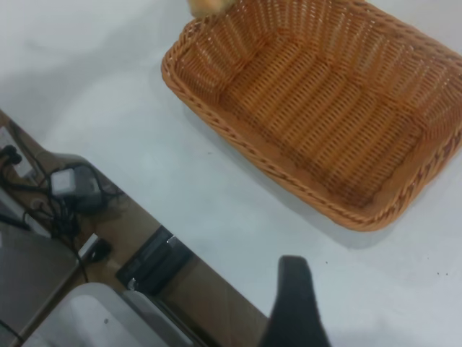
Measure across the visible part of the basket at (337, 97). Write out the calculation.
Actual span ≈ 28.1 cm
Opposite edges: (219, 15), (439, 169)
Span in the image = √((439 - 219)² + (169 - 15)²) = 269 px
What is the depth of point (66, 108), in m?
0.591
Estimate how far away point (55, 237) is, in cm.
146.8
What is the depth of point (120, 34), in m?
0.610
